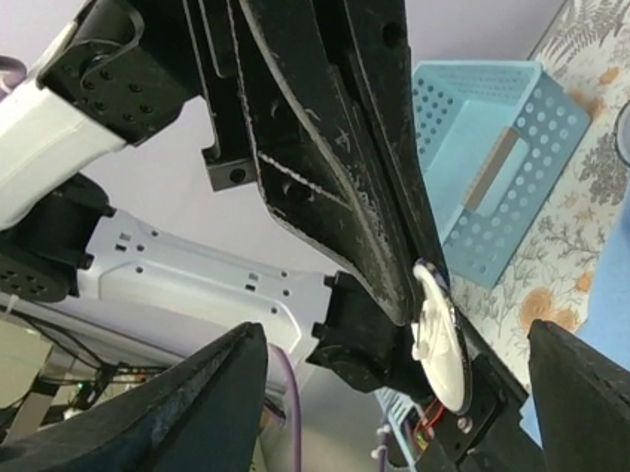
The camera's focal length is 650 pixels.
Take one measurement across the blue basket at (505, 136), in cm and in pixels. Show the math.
True size ~ 21.3 cm
Edge pixels: (501, 61), (501, 274)
Apparent size = 274 - 61 = 213 px
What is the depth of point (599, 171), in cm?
56.9
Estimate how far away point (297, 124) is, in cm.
21.4
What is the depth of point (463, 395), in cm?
16.5
